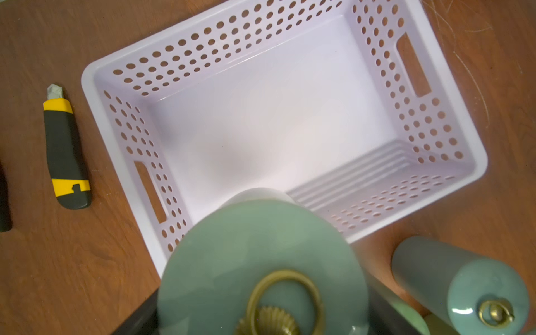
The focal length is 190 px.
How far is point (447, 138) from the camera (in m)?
0.204
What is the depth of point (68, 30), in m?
0.268
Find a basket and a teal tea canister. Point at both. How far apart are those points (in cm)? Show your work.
Basket: at (272, 94), depth ≈ 26.6 cm
Teal tea canister: at (469, 289), depth ≈ 17.8 cm
Offset across the image ≈ 27.7 cm
Depth offset = 26.6 − 17.8 = 8.8 cm
Total distance = √(offset across the image² + depth offset²) = √(27.7² + 8.8²) = 29.1 cm
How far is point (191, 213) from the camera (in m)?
0.262
